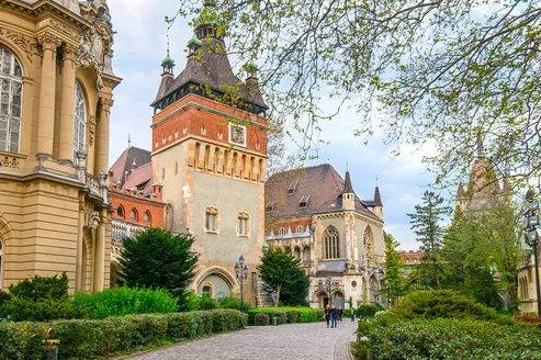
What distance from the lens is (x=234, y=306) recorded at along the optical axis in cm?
3601

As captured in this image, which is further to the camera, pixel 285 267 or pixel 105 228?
pixel 285 267

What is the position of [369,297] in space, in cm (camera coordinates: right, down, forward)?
(1101, 1314, 6319)

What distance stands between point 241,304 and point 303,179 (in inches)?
1477

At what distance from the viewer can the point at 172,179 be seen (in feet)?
153

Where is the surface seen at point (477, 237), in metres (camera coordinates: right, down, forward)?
(14.69, 4.07, 40.08)

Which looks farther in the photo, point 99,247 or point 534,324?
point 99,247

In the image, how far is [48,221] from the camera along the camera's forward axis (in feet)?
62.3

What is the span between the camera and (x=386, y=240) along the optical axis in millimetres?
62839

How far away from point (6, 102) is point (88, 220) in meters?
5.68

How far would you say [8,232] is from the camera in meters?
18.7

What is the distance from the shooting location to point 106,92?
85.7 feet

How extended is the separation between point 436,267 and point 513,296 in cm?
769

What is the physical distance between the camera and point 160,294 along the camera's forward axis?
71.2ft

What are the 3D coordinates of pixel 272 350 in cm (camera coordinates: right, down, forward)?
(7, 532, 1772)

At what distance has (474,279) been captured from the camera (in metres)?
40.0

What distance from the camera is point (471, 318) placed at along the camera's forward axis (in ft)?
44.2

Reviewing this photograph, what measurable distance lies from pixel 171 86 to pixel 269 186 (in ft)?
81.6

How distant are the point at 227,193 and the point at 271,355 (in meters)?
32.1

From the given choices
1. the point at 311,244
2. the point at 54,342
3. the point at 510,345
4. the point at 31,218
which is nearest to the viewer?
the point at 510,345

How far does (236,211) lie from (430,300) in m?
34.1

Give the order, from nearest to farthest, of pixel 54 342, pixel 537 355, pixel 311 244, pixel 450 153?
1. pixel 537 355
2. pixel 450 153
3. pixel 54 342
4. pixel 311 244

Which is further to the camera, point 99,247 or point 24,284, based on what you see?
point 99,247
